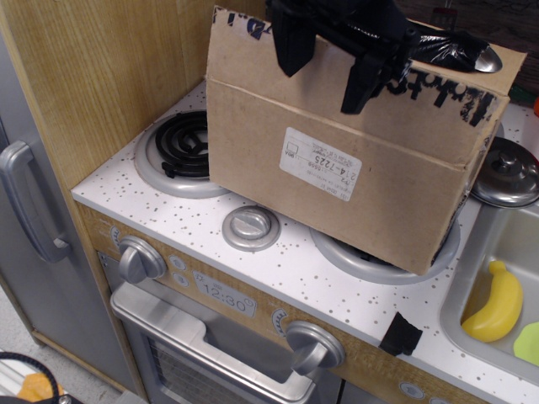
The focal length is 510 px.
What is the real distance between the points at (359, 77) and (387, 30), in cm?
3.2
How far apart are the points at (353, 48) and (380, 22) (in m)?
0.026
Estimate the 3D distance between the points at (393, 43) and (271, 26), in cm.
7.9
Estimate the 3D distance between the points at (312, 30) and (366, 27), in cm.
4.6
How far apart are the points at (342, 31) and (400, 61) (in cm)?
3.9
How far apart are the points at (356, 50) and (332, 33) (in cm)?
1.8
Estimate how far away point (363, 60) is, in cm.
28.0
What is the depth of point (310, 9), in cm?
30.2
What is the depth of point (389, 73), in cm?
28.6
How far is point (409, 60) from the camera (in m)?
0.281
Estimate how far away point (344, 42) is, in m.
0.294
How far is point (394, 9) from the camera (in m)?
0.275
